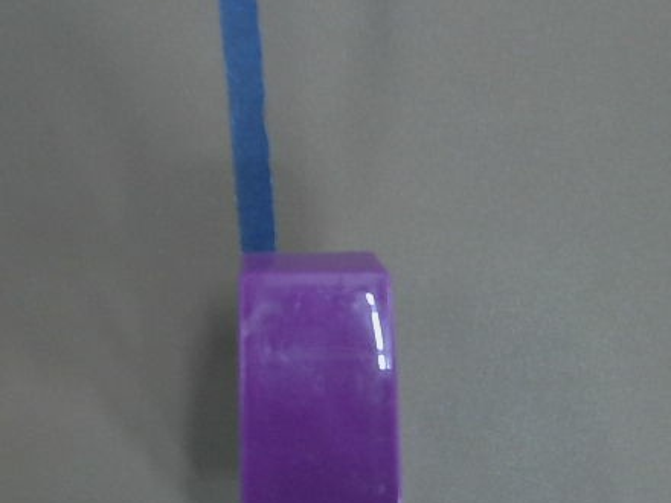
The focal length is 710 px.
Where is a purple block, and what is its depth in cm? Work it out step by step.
Location: (321, 451)
Endpoints: (241, 426), (396, 424)
Size in the image = sqrt((396 - 241)^2 + (426 - 424)^2) = 155 px
Physical size: about 3.0 cm
Depth = focal length * physical size / size in the image = 710 * 3.0 / 155 = 13.7 cm
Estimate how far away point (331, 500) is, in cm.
13.6
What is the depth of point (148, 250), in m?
0.189
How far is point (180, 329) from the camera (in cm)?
19.3
